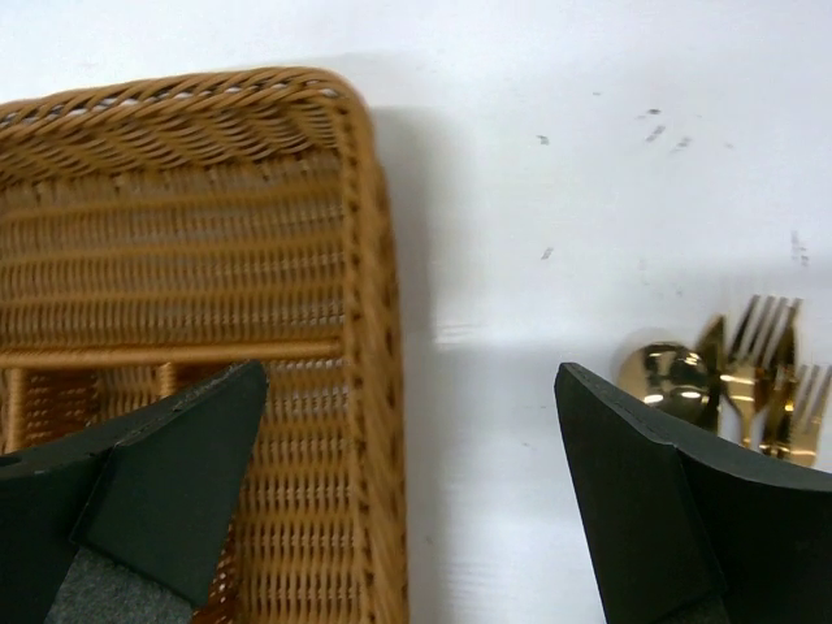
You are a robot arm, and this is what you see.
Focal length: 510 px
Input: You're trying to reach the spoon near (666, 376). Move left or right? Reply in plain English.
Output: Right!
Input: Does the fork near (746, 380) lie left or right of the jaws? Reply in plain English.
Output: Right!
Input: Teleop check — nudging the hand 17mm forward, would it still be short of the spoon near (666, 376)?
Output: yes
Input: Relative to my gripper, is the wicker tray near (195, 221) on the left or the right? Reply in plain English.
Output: Left!
